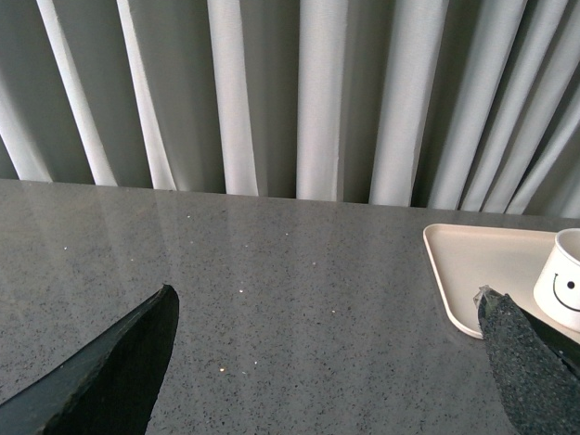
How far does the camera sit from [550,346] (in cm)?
7.4

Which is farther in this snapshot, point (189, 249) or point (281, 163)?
point (281, 163)

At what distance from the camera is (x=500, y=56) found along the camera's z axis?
48.6cm

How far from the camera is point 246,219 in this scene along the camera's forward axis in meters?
0.607

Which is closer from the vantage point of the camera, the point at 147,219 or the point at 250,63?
the point at 250,63

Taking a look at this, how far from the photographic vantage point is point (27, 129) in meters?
0.648

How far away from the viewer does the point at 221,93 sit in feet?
1.866

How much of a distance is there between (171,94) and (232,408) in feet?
1.532

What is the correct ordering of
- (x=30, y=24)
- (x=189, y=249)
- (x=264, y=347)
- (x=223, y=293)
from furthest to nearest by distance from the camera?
(x=30, y=24) → (x=189, y=249) → (x=223, y=293) → (x=264, y=347)

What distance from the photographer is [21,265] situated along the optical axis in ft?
1.625

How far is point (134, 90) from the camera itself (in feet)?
2.076

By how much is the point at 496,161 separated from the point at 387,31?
261mm

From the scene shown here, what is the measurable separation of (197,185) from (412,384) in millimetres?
507

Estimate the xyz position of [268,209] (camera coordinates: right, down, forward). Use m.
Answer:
(-0.037, -0.014, 0.636)

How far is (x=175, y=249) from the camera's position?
1.735 feet

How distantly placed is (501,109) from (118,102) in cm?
60.9

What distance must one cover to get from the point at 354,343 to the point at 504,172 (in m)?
0.401

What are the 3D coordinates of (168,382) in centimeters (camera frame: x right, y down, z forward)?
(-11.5, 15.6, 34.6)

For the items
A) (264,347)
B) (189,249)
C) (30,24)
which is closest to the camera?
(264,347)

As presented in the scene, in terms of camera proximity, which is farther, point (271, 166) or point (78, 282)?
point (271, 166)

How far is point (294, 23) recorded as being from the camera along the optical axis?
21.55 inches

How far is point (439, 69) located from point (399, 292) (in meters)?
0.339

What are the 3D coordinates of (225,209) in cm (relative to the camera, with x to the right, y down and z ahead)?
(-10.9, -1.4, 63.4)
